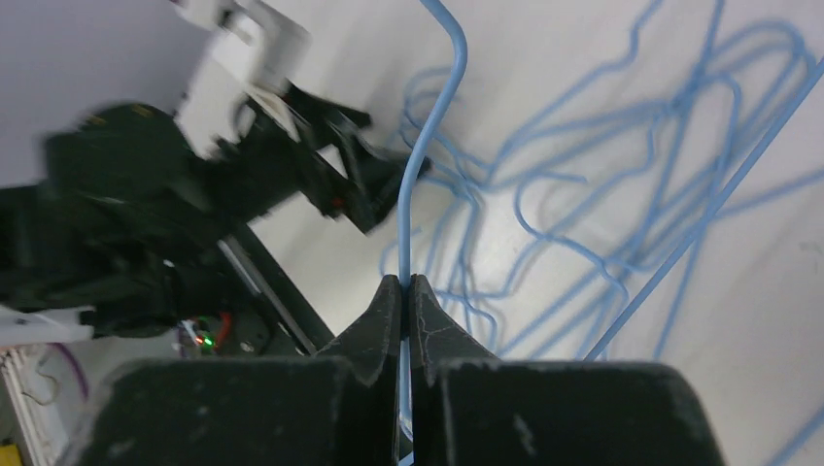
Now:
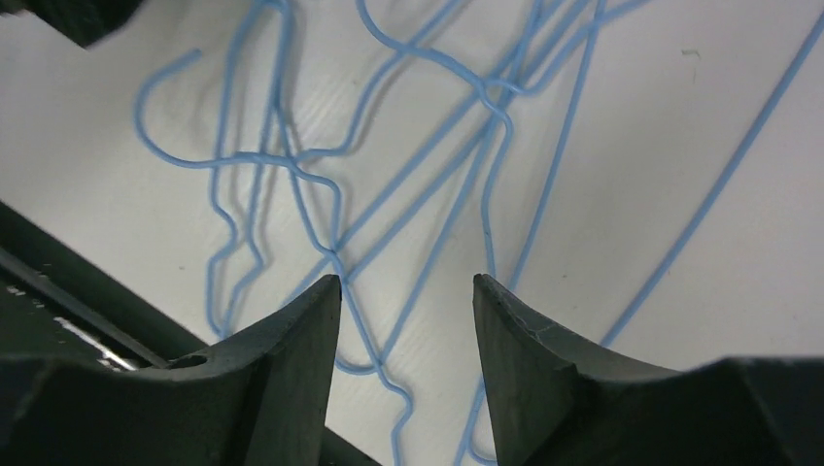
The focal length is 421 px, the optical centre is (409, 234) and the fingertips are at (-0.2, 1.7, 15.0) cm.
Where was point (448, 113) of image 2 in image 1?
[577, 280]
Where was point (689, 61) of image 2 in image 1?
[808, 254]
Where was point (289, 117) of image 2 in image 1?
[469, 268]
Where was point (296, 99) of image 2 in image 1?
[475, 256]
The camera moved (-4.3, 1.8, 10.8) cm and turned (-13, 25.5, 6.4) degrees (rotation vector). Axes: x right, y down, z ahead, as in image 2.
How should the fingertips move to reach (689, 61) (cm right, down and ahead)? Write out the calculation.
Match in image 1: (808, 254)
Lens distortion: small
With the camera's turn undone = (808, 254) rotated by (13, -25.5, -6.4) degrees = (545, 137)
Disparity in x = 545 - 689 = -144 px
Pixels from centre = 545 - 409 = 136 px
Depth = (focal length * move right - pixels from centre * move ahead) / disparity = (421 * (-4.3) - 136 * 10.8) / (-144) = (-1810.3 - 1468.8) / (-144) = -3279.1 / (-144) = 22.8 cm
Right of the camera ≈ 15.3 cm
Down from the camera ≈ -9.5 cm
From the fingertips = (right, down, depth) - fingertips = (15.3, -9.5, 22.8) - (-0.2, 1.7, 15.0) = (15.5, -11.2, 7.8) cm
Between the fingers? no
